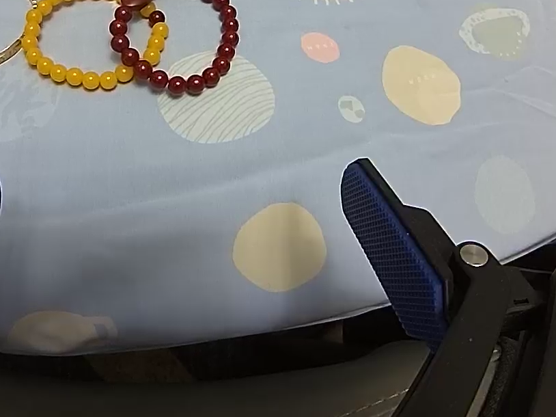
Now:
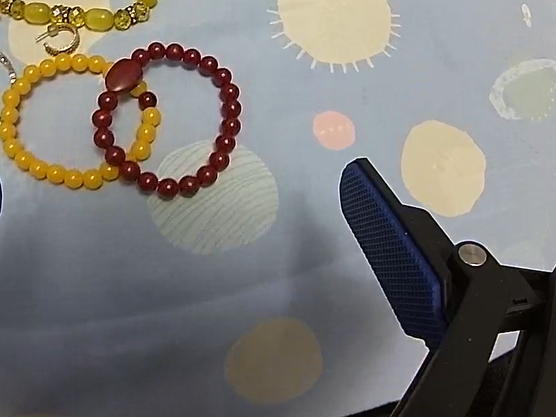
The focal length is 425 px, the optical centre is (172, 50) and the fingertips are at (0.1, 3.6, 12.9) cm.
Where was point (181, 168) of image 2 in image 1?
[188, 71]
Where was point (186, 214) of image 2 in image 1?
[192, 110]
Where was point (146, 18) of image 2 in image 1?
out of view
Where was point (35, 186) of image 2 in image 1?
[54, 90]
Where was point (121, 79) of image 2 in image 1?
out of view
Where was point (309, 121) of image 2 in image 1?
[297, 39]
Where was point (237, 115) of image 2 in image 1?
[235, 30]
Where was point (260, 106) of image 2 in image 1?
[255, 25]
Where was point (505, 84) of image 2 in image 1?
[474, 24]
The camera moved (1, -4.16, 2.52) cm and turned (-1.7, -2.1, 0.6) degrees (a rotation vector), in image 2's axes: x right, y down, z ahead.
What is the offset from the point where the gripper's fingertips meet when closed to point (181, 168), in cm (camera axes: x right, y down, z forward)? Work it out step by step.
Same point in image 1: (188, 71)
Lens distortion: small
Corrected for the turn = (188, 71) rotated by (1.7, 2.1, -0.6) degrees = (204, 58)
Parallax in y = 58 − 168 = -110 px
Pixels from centre = 58 − 50 = 8 px
Depth = (focal length × move down − pixels from centre × move ahead) ÷ parallax = (425 × (-4.16) − 8 × 2.52) ÷ (-110) = (-1768 − 20.16) ÷ (-110) = -1788.16 ÷ (-110) = 16.3 cm
Right of the camera = (x − centre x) × depth ÷ focal length = (181 − 172) × 16.3 ÷ 425 = 0.3 cm
Down from the camera = (y − centre y) × depth ÷ focal length = (168 − 50) × 16.3 ÷ 425 = 4.5 cm
Offset = (right, down, depth) − fingertips = (0.3, 4.5, 16.3) − (0.1, 3.6, 12.9) = (0.2, 0.9, 3.4) cm
Between the fingers? no
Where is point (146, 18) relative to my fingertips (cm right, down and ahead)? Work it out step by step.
Same point in image 1: out of view, so can't triangulate
Depth by eye ≈ 20.0 cm
Right of the camera = (x − centre x) × depth ÷ focal length = (146 − 172) × 20.0 ÷ 425 = -1.2 cm
Down from the camera = (y − centre y) × depth ÷ focal length = (18 − 50) × 20.0 ÷ 425 = -1.5 cm
Offset = (right, down, depth) − fingertips = (-1.2, -1.5, 20.0) − (0.1, 3.6, 12.9) = (-1.3, -5.1, 7.1) cm
Between the fingers? no
